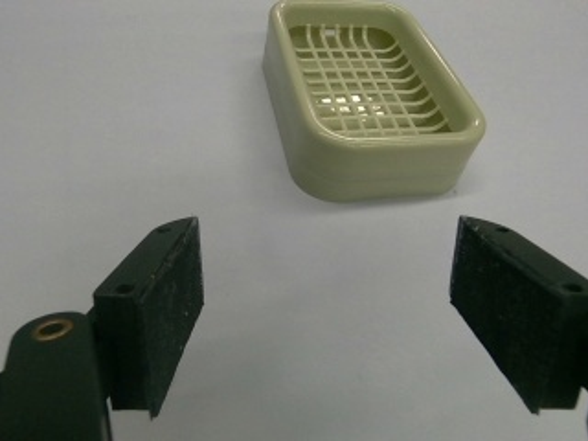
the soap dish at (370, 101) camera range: 20 centimeters
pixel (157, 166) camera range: 18 centimeters
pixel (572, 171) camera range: 21 centimeters
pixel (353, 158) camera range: 17 centimeters
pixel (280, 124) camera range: 20 centimeters
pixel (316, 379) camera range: 14 centimeters
